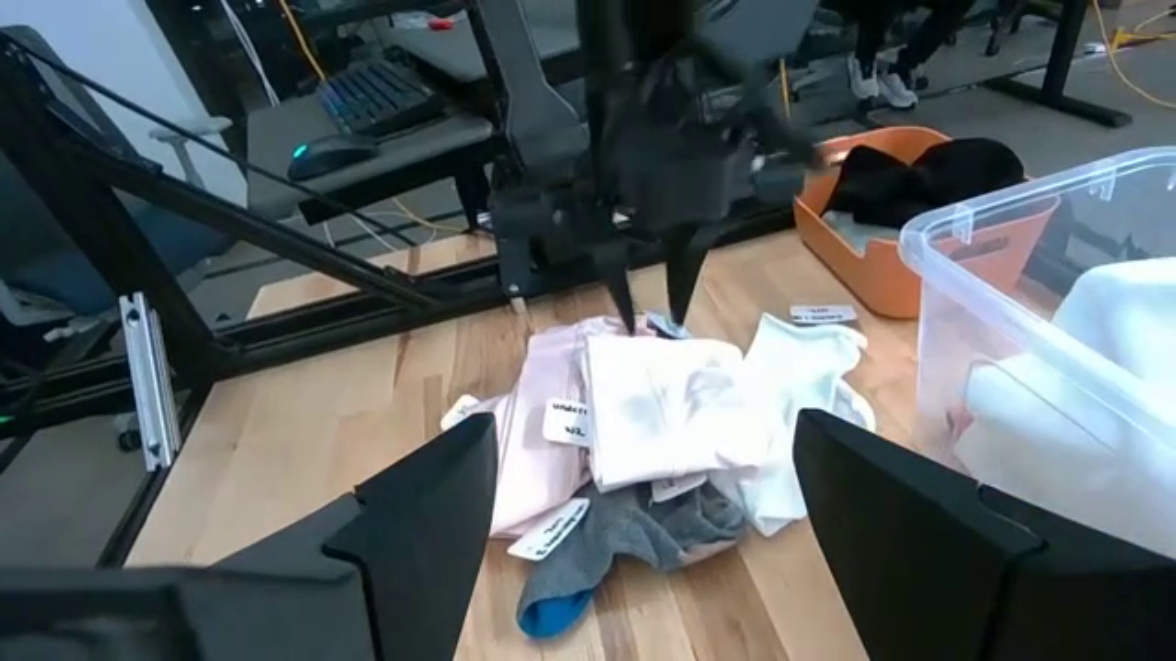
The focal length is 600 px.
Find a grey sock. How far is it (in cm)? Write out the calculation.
Position in the image: (671, 533)
Edge pixels: (525, 584), (711, 488)
Span in the image = √((711 - 525)² + (584 - 488)²) = 209 px
True span ≈ 12.2 cm
Distance = focal length · true span / span in the image = 600 · 12.2 / 209 = 35.0 cm
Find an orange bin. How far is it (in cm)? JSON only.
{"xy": [884, 283], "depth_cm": 46.0}
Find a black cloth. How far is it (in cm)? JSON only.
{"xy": [888, 190], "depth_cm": 49.7}
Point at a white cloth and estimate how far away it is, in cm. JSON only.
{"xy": [1085, 459], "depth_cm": 25.3}
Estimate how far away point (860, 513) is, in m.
0.084
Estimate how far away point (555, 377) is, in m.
0.438
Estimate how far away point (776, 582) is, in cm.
32.4
